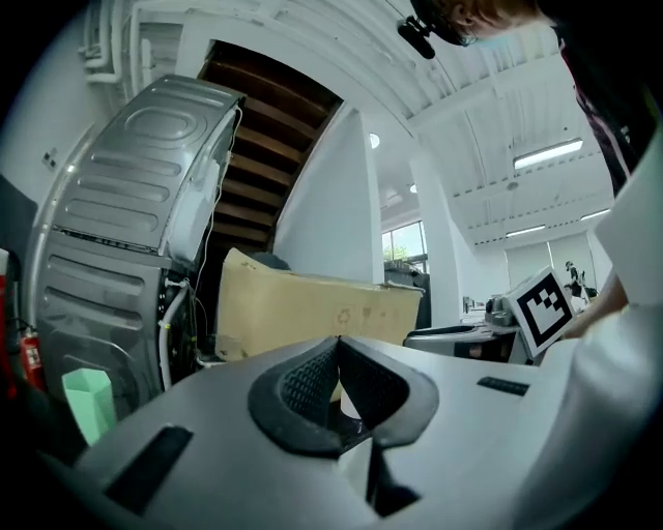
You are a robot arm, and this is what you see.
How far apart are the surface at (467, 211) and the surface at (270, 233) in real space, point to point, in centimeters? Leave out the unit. 407.3
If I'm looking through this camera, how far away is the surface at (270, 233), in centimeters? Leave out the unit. 191.6
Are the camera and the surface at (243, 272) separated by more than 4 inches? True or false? true
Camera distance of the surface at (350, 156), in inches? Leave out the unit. 42.1
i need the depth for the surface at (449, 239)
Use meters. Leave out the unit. 1.197
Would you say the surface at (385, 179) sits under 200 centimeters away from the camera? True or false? false
